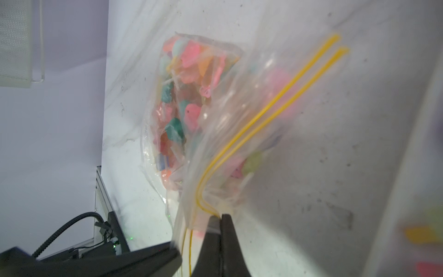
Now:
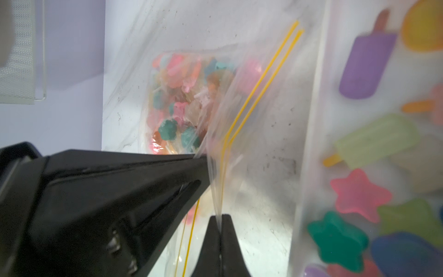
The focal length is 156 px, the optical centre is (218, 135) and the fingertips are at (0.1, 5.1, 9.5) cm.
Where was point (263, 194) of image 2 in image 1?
[298, 243]
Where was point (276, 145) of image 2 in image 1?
[324, 187]
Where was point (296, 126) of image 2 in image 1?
[358, 169]
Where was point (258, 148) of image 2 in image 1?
[297, 184]
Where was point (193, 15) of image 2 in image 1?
[218, 2]
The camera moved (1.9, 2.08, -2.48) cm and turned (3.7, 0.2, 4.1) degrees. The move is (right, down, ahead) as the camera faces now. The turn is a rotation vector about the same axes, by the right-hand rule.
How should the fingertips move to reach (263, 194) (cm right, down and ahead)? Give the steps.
In image 1: (298, 243)
Lens distortion: small
With the camera's turn undone = (298, 243) rotated by (-3.7, -0.2, -4.1) degrees = (309, 252)
Parallax in y = 252 - 194 = 58 px
Pixels from centre = 252 - 135 = 117 px
Depth = (focal length * move down - pixels from centre * move ahead) / parallax = (156 * 2.08 - 117 * (-2.48)) / 58 = (324.48 - (-290.16)) / 58 = 614.64 / 58 = 10.6 cm
Right of the camera ~ 3.1 cm
Down from the camera ~ 3.8 cm
From the fingertips = (right, down, depth) - fingertips = (3.1, 3.8, 10.6) - (0.1, 5.1, 9.5) = (3.0, -1.3, 1.1) cm
Between the fingers? no
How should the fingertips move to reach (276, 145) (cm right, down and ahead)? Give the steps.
In image 1: (324, 187)
Lens distortion: small
With the camera's turn undone = (324, 187) rotated by (-3.7, -0.2, -4.1) degrees = (329, 190)
Parallax in x = 329 - 276 = 53 px
Pixels from centre = 329 - 218 = 111 px
Depth = (focal length * move right - pixels from centre * move ahead) / parallax = (156 * 1.9 - 111 * (-2.48)) / 53 = (296.4 - (-275.28)) / 53 = 571.68 / 53 = 10.8 cm
Right of the camera = (x - centre x) * depth / focal length = (276 - 218) * 10.8 / 156 = 4.0 cm
Down from the camera = (y - centre y) * depth / focal length = (145 - 135) * 10.8 / 156 = 0.7 cm
From the fingertips = (right, down, depth) - fingertips = (4.0, 0.7, 10.8) - (0.1, 5.1, 9.5) = (3.9, -4.4, 1.3) cm
Between the fingers? no
